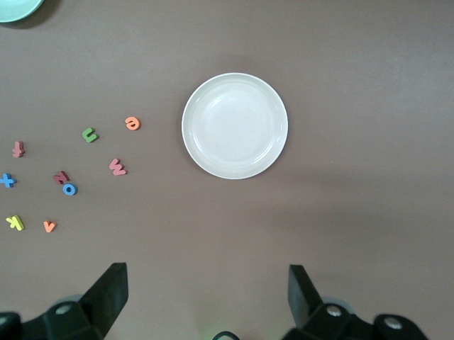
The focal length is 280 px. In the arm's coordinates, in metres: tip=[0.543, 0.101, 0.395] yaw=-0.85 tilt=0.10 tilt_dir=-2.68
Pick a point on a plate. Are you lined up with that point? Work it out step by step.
Plate: at (234, 124)
Where the gripper would land: (226, 159)
Error right in the image ≈ 0.016 m
Error up in the image ≈ 0.068 m
Image right, in the arm's axes = (cos(yaw), sin(yaw)) = (cos(-0.85), sin(-0.85)) = (0.660, -0.751)
Image up, in the arm's axes = (-sin(yaw), cos(yaw)) = (0.751, 0.660)
Move = error right × image right + error up × image up = 0.016 × (0.660, -0.751) + 0.068 × (0.751, 0.660) = (0.062, 0.033) m
Goal = tip + move = (0.543, 0.101) + (0.062, 0.033) = (0.605, 0.134) m
Length of the move = √(0.062² + 0.033²) = 0.070 m
Lined up (within 0.02 m)? 0.070 ≥ 0.02, so no
